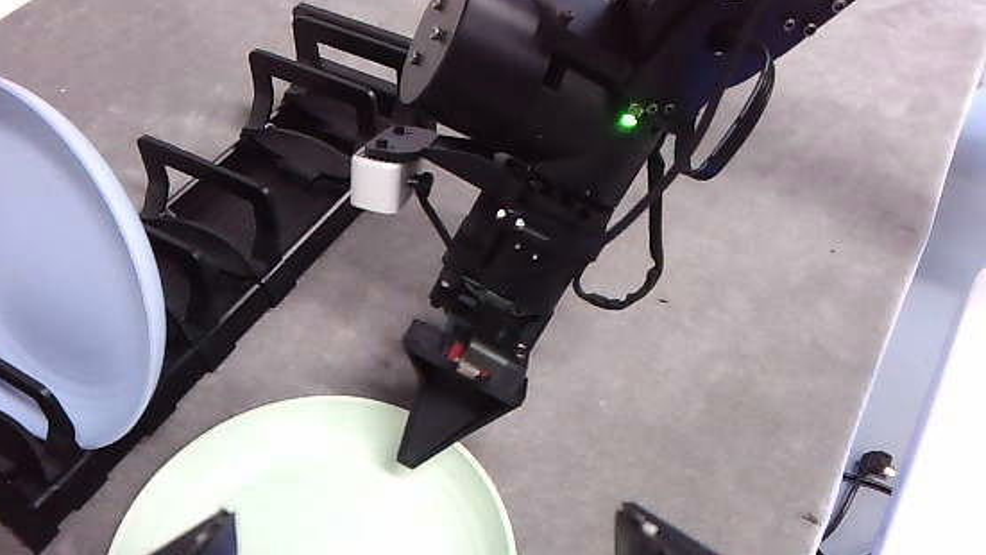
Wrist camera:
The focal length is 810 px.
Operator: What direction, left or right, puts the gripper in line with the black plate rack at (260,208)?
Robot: left
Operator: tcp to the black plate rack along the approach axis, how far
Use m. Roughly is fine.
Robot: 0.38m
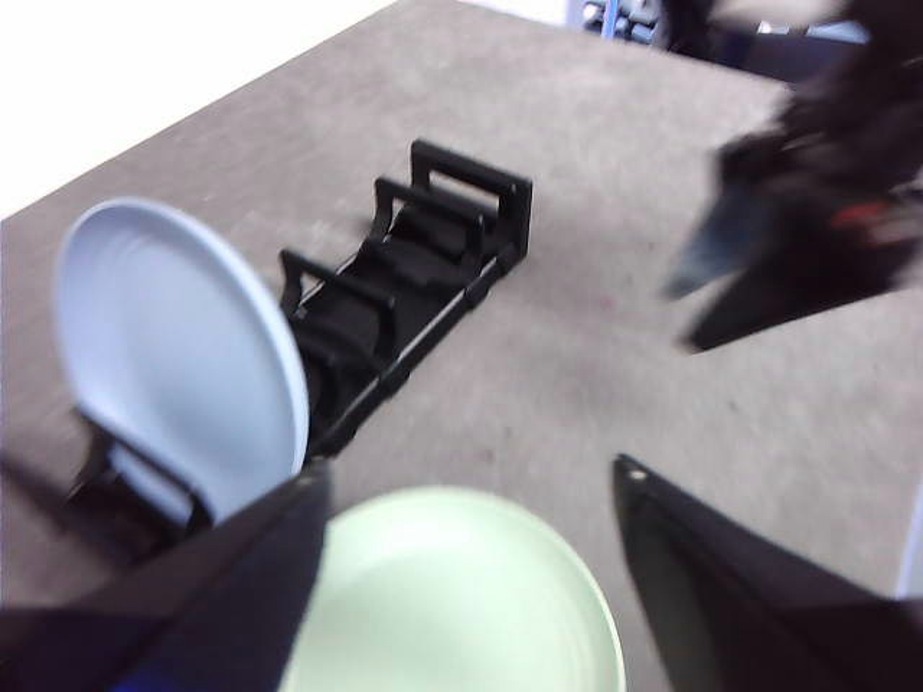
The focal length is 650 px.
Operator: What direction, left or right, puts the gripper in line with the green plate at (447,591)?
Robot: left
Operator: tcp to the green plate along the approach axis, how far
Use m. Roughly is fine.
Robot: 0.19m
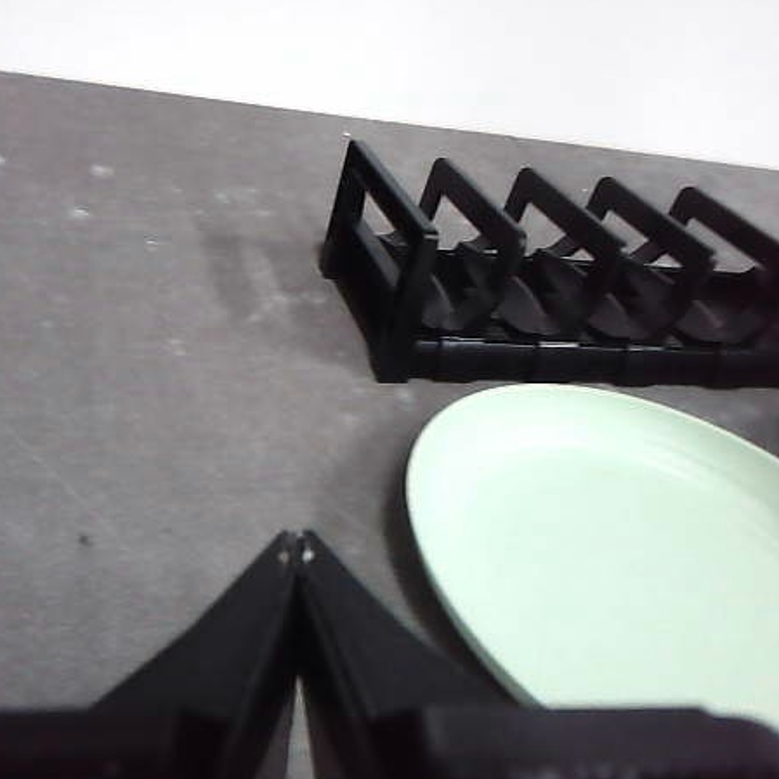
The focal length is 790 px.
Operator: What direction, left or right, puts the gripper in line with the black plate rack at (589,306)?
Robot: right
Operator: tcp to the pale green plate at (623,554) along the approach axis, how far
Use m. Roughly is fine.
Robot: 0.15m
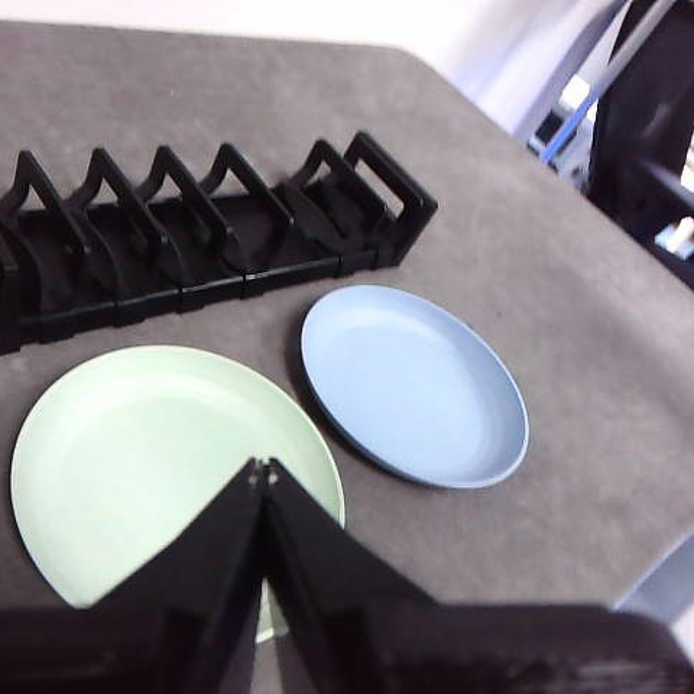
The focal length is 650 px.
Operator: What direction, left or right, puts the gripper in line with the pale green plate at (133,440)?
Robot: left
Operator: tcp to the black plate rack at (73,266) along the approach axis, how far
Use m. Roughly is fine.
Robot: 0.30m
